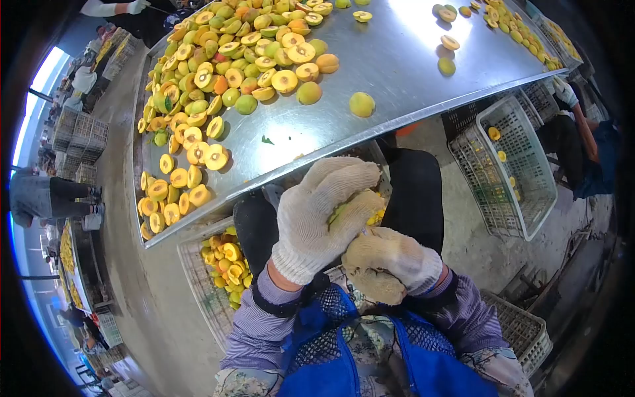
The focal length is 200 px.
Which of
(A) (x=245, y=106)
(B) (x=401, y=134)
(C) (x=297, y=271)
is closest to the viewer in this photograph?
(C) (x=297, y=271)

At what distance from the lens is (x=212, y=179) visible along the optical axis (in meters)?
0.499

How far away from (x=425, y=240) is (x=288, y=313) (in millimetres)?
313

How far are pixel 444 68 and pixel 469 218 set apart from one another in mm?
632

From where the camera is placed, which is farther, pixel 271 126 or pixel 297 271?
pixel 271 126

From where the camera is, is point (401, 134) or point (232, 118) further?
point (401, 134)

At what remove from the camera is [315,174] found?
18.0cm

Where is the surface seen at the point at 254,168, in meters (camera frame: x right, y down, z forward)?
(-0.162, -0.054, 0.480)

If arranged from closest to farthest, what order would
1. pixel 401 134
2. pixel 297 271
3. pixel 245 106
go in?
pixel 297 271 < pixel 245 106 < pixel 401 134

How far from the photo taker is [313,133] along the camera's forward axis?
1.529ft

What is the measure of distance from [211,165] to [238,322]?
378 millimetres

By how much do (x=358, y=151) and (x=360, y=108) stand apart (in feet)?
0.975

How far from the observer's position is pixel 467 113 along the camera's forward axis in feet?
2.414

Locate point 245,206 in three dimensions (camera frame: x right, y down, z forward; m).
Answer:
(-0.162, 0.033, 0.418)

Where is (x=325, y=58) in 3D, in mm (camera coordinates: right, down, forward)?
(11, -340, 446)

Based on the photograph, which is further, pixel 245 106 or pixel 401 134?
pixel 401 134

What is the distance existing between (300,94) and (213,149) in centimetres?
25.9

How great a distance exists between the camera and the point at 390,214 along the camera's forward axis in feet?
1.368

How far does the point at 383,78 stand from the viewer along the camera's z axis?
0.452 metres

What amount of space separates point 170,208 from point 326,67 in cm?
58.3

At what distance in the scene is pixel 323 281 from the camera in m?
0.273

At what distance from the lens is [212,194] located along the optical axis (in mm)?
492

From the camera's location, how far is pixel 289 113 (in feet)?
1.572
